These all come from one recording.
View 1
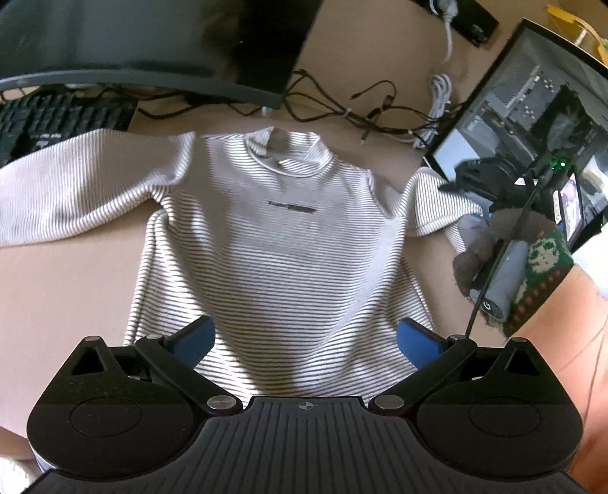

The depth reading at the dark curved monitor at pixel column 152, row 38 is 204 millimetres.
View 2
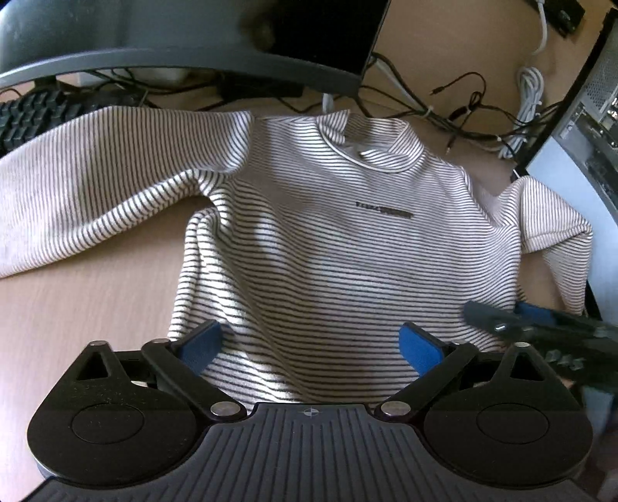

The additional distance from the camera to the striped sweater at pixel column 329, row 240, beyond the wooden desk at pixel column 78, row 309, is 70 millimetres.
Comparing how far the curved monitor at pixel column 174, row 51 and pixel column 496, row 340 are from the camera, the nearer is the curved monitor at pixel column 174, row 51.
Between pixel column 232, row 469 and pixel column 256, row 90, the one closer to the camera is pixel column 232, row 469.
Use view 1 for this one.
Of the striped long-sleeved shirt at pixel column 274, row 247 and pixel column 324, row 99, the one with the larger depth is pixel column 324, row 99.
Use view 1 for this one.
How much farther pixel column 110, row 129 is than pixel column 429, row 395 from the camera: 182 millimetres.
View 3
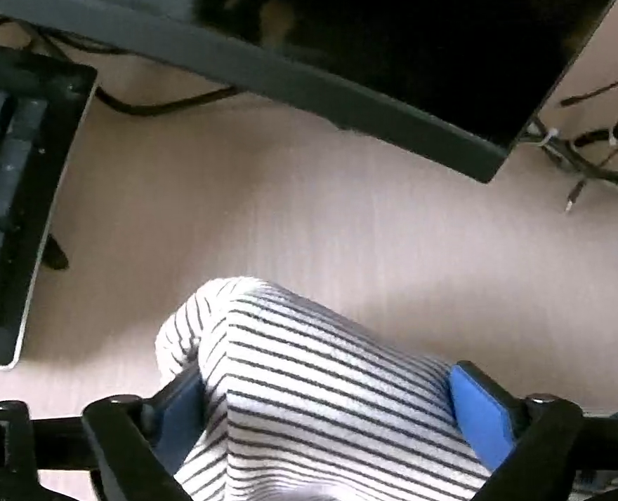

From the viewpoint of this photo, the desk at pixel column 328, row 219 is 296 millimetres away.
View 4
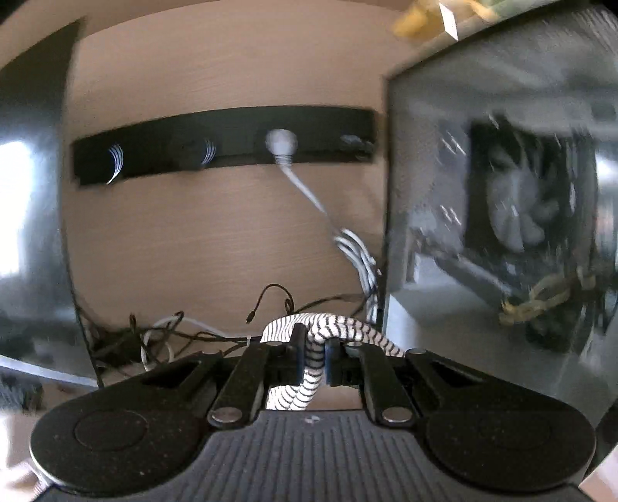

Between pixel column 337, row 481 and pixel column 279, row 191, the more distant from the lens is pixel column 279, row 191.
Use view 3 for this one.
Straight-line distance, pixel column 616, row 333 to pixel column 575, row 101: 198 millimetres.
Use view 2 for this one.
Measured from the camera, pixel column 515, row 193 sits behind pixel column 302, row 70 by 84 millimetres.
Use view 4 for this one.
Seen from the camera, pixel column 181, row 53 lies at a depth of 321 millimetres.
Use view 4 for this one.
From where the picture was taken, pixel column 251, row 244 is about 422 millimetres away.
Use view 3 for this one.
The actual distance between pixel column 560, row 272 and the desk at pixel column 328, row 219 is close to 195 millimetres.
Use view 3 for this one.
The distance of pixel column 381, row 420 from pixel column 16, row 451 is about 90 millimetres.
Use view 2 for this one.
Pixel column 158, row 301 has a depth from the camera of 152 millimetres.
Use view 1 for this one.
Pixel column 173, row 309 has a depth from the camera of 214 millimetres.
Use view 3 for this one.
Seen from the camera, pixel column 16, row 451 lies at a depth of 74 millimetres.
